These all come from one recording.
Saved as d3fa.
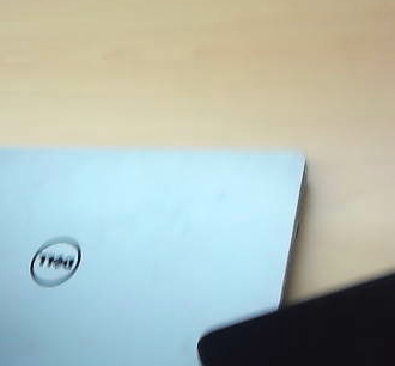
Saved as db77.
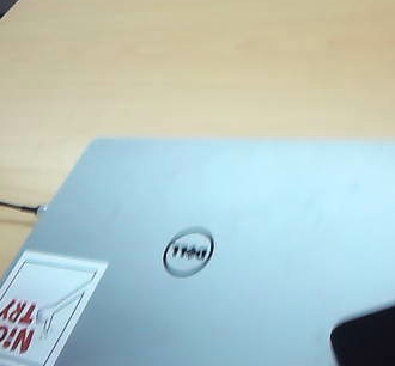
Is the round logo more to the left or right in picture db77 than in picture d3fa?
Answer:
right
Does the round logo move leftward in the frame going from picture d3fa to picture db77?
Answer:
no
